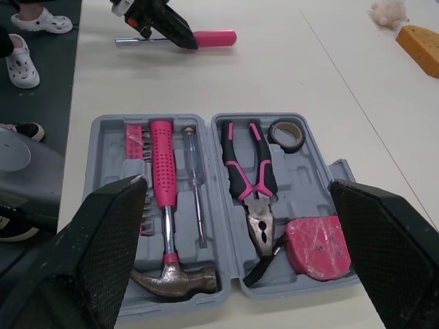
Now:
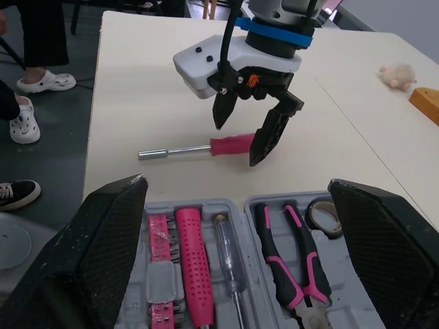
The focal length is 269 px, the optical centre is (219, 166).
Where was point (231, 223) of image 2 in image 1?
[197, 134]
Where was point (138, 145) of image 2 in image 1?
[121, 70]
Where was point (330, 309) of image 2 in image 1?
[275, 203]
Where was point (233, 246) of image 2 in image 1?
[197, 151]
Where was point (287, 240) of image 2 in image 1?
[248, 152]
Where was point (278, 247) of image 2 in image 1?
[238, 155]
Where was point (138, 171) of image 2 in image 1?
[120, 92]
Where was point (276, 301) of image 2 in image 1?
[228, 193]
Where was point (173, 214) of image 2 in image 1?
[148, 126]
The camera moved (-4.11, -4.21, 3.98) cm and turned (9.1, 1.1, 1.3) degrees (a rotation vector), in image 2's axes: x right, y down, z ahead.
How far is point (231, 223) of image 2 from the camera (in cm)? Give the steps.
Match in image 1: (197, 134)
Lens distortion: small
Without the rotation = (197, 134) rotated by (-9.1, -1.1, -1.3) degrees = (192, 177)
Shift in y = 177 − 223 = -46 px
Pixels from centre = 177 − 166 = 11 px
Depth = (focal length × move down − pixels from centre × move ahead) / shift = (269 × (-4.21) − 11 × 3.98) / (-46) = (-1132.49 − 43.78) / (-46) = -1176.27 / (-46) = 25.6 cm
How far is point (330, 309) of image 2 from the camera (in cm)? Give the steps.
Match in image 1: (275, 203)
Lens distortion: small
Without the rotation = (275, 203) rotated by (-9.1, -1.1, -1.3) degrees = (273, 246)
Shift in y = 246 − 309 = -63 px
Pixels from centre = 246 − 166 = 80 px
Depth = (focal length × move down − pixels from centre × move ahead) / shift = (269 × (-4.21) − 80 × 3.98) / (-63) = (-1132.49 − 318.4) / (-63) = -1450.89 / (-63) = 23.0 cm
